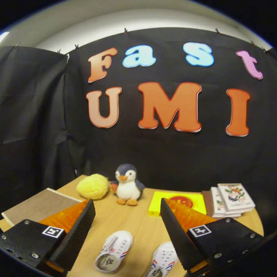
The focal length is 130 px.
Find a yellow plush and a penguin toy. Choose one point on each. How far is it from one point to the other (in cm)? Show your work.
Yellow plush: pixel (93, 186), depth ~ 58.9 cm
Penguin toy: pixel (127, 185), depth ~ 58.5 cm
Difference in the image plane ~ 16.7 cm
Depth difference = 58.9 - 58.5 = 0.4 cm
Distance = sqrt(difference in the image plane**2 + depth difference**2) = sqrt(16.7**2 + 0.4**2) = 16.7 cm
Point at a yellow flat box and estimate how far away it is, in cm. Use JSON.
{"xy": [156, 202], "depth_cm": 51.4}
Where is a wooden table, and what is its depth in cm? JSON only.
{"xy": [132, 221], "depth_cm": 44.5}
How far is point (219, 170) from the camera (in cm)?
60.3
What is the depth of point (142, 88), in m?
0.713
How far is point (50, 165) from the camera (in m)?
0.989
